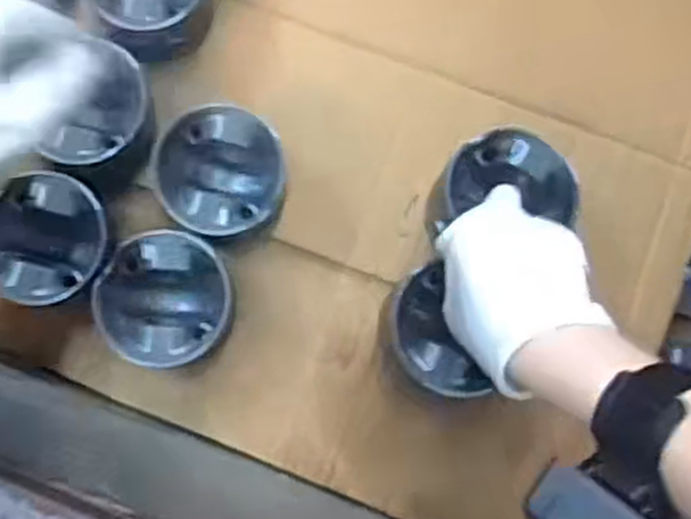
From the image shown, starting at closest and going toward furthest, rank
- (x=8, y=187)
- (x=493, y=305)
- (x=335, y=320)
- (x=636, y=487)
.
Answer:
(x=636, y=487)
(x=493, y=305)
(x=8, y=187)
(x=335, y=320)

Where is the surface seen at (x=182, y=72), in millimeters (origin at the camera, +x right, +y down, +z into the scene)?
(-125, -143, 645)

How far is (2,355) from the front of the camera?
0.616 m

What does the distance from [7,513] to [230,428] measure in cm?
30.6

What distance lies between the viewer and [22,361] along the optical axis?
62.1 centimetres

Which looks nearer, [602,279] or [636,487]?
[636,487]

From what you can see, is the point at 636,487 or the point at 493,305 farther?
the point at 493,305

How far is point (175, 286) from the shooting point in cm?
61.0

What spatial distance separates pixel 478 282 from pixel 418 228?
0.154 meters

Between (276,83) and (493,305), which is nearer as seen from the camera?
(493,305)

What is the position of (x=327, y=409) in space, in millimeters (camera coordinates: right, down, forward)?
(-14, 106, 633)

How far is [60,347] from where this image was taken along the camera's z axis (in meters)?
0.640

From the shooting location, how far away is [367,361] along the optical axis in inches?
25.15

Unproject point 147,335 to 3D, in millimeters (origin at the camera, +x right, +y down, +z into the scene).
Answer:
(-133, 50, 576)

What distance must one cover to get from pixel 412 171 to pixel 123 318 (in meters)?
0.239

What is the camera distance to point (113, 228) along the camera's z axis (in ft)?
2.077

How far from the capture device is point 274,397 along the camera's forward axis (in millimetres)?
633

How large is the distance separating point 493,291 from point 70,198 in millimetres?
287

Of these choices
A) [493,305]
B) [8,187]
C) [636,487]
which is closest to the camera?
[636,487]

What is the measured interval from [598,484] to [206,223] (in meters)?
0.287

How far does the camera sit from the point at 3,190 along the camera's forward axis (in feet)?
1.863

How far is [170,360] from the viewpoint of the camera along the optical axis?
0.573 metres

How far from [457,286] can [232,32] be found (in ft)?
0.912
